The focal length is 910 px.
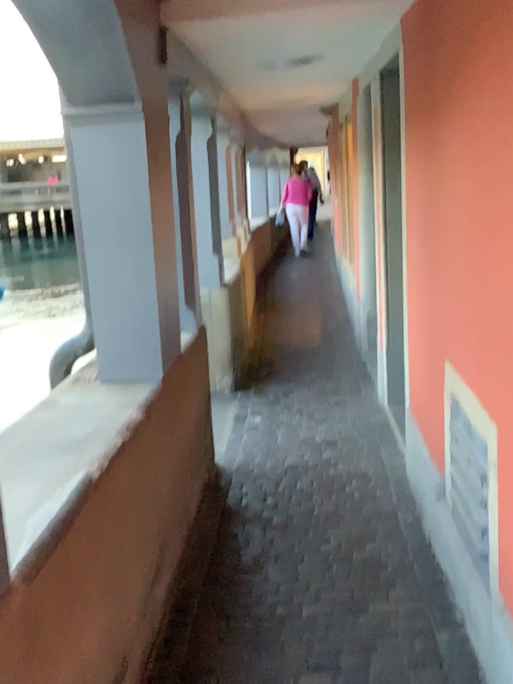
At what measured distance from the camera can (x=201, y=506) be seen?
12.9 feet

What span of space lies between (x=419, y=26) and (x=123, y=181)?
3.68 ft

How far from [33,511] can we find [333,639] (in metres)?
1.23

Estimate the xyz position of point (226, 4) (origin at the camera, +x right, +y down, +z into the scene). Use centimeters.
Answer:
(-12, -127, 355)

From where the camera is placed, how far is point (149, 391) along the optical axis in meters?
3.25

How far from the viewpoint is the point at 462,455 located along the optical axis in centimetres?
281

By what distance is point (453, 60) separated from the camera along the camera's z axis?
2672mm

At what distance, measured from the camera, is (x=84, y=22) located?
2.79 meters

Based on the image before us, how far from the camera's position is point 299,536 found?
11.8ft

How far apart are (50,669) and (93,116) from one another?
1.96m

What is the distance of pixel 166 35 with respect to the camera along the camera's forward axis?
3.73m

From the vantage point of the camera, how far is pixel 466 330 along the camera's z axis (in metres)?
2.68

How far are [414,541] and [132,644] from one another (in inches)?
53.1

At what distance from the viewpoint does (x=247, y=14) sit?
11.7ft

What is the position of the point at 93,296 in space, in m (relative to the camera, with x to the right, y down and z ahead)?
(-0.59, -0.16, 3.28)

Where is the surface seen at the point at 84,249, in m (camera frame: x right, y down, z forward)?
(-0.61, -0.32, 3.24)

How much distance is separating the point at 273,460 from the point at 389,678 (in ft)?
6.75

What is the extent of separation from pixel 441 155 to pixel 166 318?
1.36 meters
